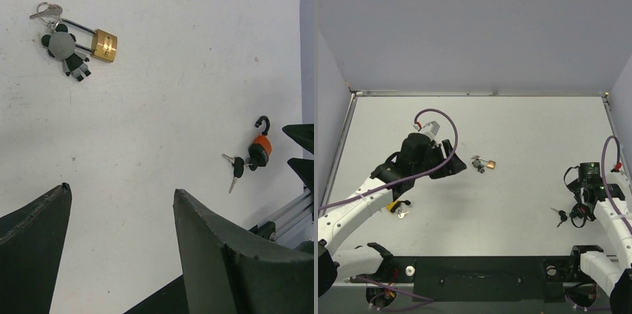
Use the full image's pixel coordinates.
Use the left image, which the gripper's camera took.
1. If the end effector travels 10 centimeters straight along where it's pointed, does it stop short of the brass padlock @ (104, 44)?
yep
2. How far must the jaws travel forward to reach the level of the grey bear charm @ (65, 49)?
I'd say 18.2 centimeters.
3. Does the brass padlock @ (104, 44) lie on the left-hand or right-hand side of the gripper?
Should be left.
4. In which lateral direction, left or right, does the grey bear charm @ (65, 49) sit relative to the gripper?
Left, that's it.
